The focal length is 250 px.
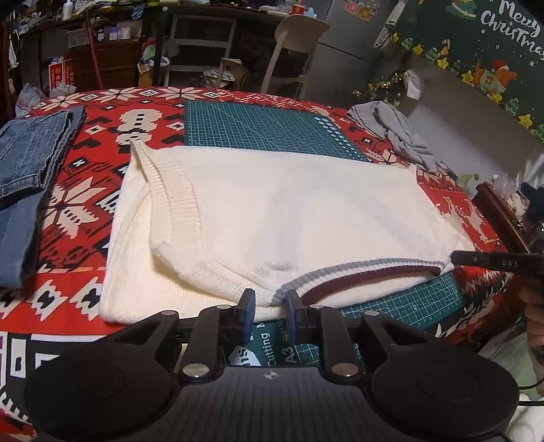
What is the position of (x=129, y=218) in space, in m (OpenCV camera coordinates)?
(-0.116, -0.015, 0.183)

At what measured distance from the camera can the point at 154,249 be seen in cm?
16.5

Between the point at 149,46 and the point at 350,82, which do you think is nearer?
the point at 149,46

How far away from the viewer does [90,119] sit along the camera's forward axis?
0.286 meters

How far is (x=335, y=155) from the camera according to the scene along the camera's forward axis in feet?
1.215

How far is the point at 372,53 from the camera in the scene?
1.292 meters

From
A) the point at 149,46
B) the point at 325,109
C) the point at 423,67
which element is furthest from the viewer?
the point at 149,46

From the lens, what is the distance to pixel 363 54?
1296 millimetres

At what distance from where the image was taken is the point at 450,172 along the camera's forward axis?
1.090m

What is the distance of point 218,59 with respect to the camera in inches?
56.94

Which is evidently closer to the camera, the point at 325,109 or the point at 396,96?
the point at 325,109

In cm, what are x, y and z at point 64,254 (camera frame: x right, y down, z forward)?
(-16.7, 1.4, 15.3)

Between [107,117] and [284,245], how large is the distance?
34.1cm

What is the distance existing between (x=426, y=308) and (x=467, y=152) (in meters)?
1.267

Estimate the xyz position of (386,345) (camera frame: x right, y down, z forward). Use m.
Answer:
(0.035, 0.033, 0.066)

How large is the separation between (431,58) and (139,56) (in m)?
1.716

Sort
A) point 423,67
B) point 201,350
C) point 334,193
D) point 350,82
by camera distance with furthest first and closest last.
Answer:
point 350,82 > point 423,67 > point 334,193 > point 201,350

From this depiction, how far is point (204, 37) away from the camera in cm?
129.5

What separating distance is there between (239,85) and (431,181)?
4.568 ft

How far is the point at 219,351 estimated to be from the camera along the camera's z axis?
6.8 centimetres

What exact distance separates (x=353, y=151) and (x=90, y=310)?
0.423 meters

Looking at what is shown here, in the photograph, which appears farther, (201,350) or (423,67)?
(423,67)

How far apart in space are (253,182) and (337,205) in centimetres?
8.9
